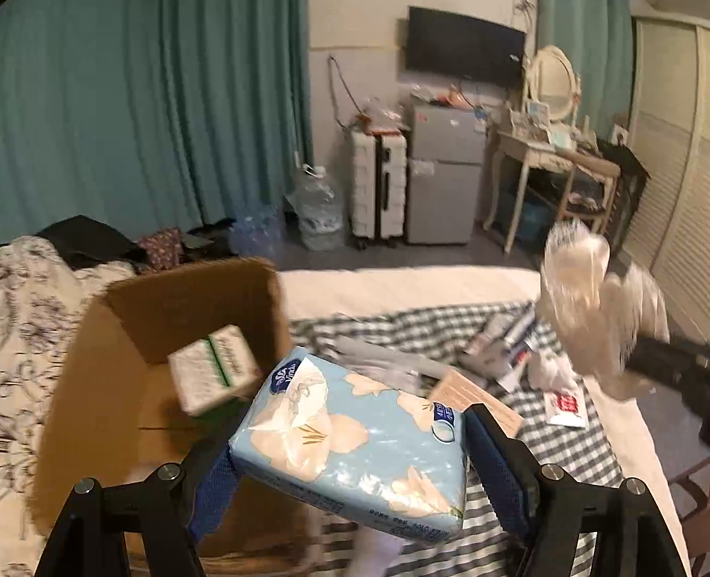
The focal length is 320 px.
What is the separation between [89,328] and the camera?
256 mm

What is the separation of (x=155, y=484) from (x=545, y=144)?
1920mm

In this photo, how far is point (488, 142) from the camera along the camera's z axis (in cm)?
175.5

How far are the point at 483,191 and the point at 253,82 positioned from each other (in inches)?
63.03

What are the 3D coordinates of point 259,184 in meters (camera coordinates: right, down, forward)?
(-0.623, -0.691, 1.973)

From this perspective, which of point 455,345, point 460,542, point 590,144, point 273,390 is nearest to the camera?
point 273,390

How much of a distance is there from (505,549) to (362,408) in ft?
0.875

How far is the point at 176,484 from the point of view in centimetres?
6.4

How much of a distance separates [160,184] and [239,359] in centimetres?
188.6

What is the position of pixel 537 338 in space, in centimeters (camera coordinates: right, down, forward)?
(26.2, 6.7, 40.6)

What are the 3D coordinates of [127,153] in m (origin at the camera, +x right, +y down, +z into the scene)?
(-1.194, -0.755, 1.289)

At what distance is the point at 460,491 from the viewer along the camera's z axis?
8.3cm

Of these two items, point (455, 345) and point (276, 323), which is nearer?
point (276, 323)

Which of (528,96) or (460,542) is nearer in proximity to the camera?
(460,542)

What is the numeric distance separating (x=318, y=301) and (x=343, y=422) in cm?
38.8

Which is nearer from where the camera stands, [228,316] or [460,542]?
[460,542]

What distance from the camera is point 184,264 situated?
5.034ft

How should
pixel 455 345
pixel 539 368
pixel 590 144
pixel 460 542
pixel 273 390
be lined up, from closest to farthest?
pixel 273 390, pixel 460 542, pixel 539 368, pixel 455 345, pixel 590 144

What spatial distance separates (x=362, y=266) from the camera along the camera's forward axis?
1.659 m

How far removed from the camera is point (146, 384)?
0.348 meters

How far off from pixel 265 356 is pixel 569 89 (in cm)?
227.9

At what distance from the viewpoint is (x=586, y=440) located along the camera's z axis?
0.281 metres

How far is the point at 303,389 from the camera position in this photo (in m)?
0.107
